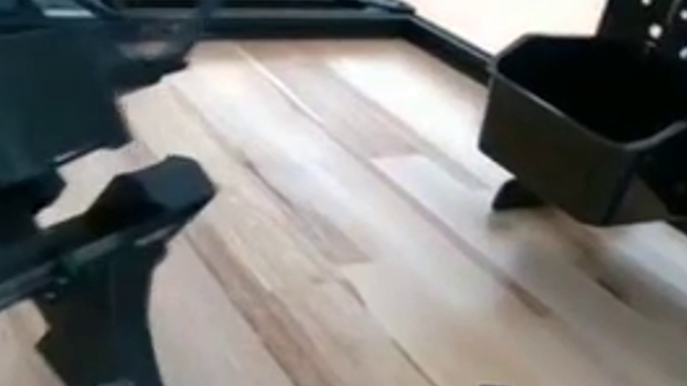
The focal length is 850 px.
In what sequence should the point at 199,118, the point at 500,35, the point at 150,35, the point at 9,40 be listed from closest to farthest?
the point at 9,40 < the point at 199,118 < the point at 150,35 < the point at 500,35

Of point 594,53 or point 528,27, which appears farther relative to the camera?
point 528,27

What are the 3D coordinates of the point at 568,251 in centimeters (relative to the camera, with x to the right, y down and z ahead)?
(12.0, 3.4, 48.5)

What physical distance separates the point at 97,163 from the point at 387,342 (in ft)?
0.683

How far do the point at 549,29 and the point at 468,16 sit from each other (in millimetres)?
87

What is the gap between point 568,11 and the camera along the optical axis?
1057mm

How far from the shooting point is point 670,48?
0.482m

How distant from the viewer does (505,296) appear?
0.427 meters

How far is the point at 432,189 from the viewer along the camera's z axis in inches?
20.61

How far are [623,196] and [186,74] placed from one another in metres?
0.358

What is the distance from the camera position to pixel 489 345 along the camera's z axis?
38.5 cm

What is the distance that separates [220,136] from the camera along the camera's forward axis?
539 mm

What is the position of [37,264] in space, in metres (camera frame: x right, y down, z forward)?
(-0.089, 0.021, 0.237)

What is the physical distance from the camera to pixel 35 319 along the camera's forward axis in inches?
13.13

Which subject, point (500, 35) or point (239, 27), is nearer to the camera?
point (239, 27)

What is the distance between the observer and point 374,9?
82.0 centimetres

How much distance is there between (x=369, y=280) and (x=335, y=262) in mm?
20

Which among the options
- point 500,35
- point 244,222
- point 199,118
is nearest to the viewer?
point 244,222

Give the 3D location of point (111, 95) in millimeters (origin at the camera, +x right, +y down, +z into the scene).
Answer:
(-59, -24, 210)

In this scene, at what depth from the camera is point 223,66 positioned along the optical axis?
660mm

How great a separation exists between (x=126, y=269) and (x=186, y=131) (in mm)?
286

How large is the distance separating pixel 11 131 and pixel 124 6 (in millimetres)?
548

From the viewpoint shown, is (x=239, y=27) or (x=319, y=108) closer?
(x=319, y=108)
